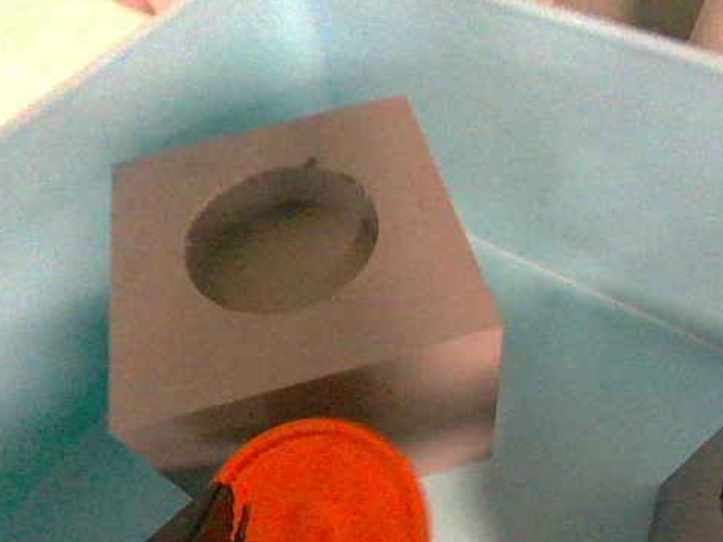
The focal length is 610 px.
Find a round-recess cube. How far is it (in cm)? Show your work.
Pixel: (299, 299)
Edges: (112, 308), (482, 280)
Size in pixels = √((482 - 112)² + (308 - 280)²) = 371 px
Real size ≈ 9.2 cm
Distance from the camera = focal length · real size / size in pixels = 610 · 9.2 / 371 = 15.1 cm
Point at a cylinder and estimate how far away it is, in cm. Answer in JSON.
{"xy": [321, 535], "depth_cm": 11.7}
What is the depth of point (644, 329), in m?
0.235
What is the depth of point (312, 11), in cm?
22.2
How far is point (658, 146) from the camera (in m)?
0.184
